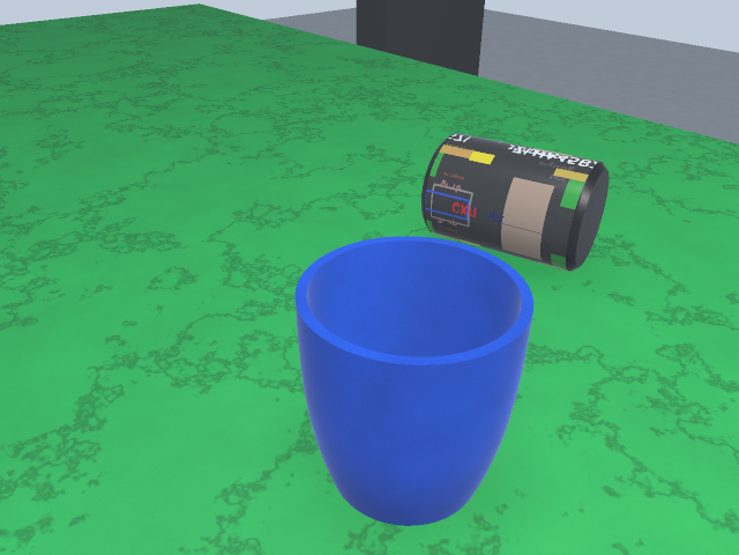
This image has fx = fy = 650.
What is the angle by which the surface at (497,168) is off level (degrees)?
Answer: ~37 deg.
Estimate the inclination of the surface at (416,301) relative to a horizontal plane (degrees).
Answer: ~87 deg.
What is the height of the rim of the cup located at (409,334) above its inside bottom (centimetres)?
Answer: ~9.0 centimeters.
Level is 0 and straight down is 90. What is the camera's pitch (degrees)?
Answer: ~31 deg.
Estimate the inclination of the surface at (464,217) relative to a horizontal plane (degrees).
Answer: ~84 deg.
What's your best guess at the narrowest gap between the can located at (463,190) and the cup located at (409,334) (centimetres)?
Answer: ~14.0 centimeters.
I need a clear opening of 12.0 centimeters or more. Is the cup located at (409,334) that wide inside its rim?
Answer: No.
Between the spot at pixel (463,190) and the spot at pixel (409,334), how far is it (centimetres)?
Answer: ~15.8 centimeters.
